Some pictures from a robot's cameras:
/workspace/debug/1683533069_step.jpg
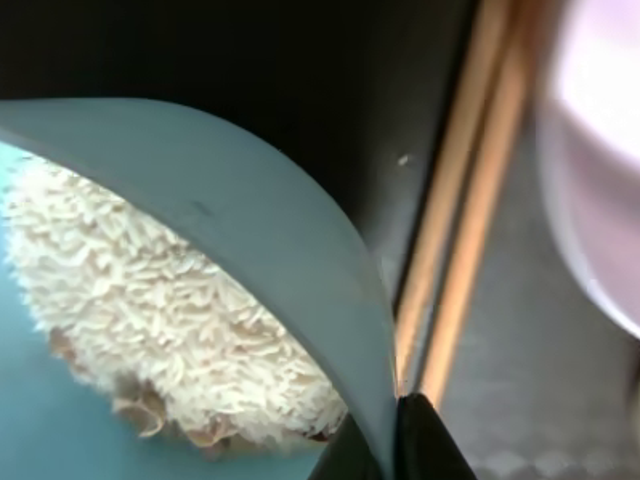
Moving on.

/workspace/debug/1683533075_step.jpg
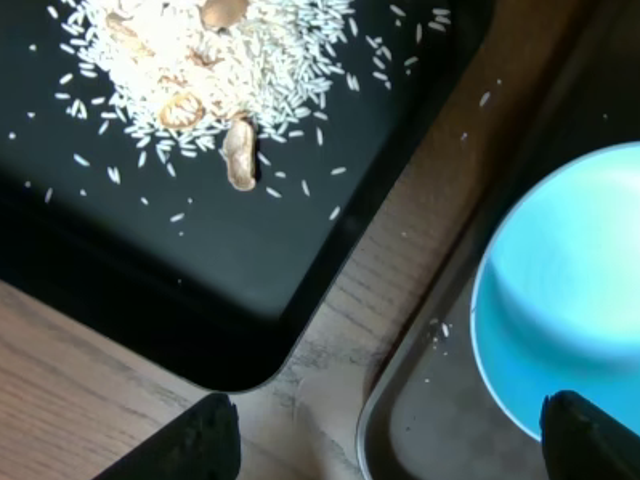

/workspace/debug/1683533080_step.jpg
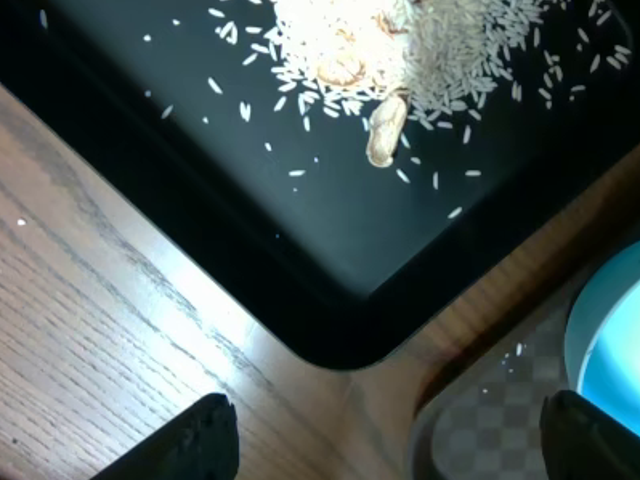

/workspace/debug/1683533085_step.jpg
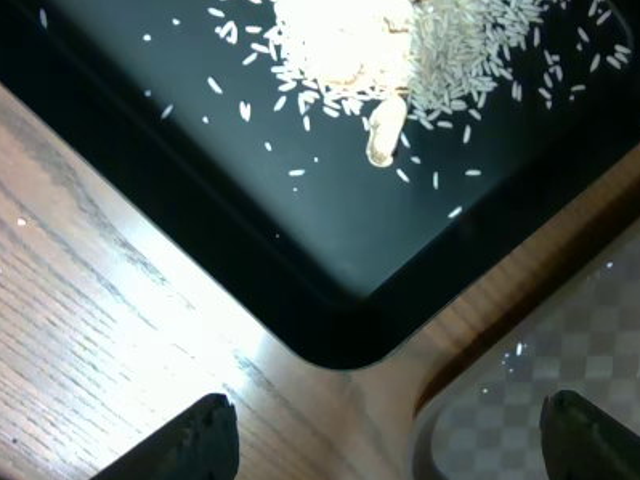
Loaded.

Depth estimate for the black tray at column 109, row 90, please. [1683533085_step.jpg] 8.4 inches
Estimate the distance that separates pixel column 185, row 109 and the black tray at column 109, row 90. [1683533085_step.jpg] 1.2 inches
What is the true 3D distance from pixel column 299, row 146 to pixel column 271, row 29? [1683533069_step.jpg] 1.1 inches
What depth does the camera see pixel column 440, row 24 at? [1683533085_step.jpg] 7.5 inches
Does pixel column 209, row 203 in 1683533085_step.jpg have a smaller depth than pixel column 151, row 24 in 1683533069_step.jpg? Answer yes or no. no
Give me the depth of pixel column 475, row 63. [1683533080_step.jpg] 7.7 inches
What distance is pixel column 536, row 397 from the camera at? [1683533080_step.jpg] 9.3 inches
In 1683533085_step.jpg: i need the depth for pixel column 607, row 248 8.4 inches
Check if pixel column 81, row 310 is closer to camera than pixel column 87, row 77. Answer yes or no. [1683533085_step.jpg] no
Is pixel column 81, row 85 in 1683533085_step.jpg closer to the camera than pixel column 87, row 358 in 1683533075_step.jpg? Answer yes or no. yes
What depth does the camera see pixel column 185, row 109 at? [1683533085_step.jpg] 8.4 inches
